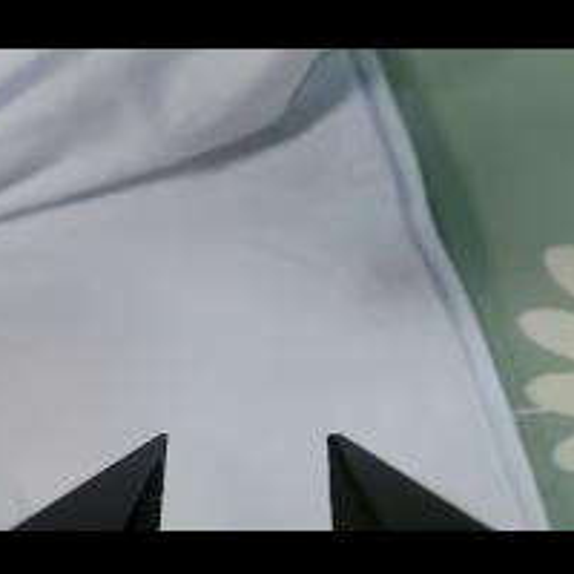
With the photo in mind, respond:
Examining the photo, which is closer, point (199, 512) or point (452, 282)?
point (452, 282)

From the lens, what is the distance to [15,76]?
279 mm

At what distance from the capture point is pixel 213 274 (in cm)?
25.8

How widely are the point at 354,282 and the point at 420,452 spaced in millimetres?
65

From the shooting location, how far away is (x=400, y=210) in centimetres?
20.7

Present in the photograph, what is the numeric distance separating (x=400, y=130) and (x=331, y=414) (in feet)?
0.354

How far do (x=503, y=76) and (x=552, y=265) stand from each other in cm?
5.3

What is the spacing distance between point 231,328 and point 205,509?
0.101 meters

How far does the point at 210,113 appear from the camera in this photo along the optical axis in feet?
0.764

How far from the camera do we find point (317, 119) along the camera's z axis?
0.212 metres

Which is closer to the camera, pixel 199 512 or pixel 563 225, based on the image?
pixel 563 225

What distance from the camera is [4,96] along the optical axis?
0.944 feet

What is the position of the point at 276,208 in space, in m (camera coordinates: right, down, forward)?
(-0.004, -0.027, 0.231)

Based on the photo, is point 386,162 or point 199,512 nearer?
point 386,162

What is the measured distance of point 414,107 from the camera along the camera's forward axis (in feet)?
0.638

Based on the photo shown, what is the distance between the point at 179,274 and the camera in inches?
10.54

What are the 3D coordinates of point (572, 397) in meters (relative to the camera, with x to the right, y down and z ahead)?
(0.083, 0.032, 0.197)

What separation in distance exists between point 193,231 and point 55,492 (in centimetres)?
21.4

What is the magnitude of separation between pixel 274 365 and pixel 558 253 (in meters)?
0.113

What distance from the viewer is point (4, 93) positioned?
0.941ft

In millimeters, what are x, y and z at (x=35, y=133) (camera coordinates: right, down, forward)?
(-110, -67, 286)
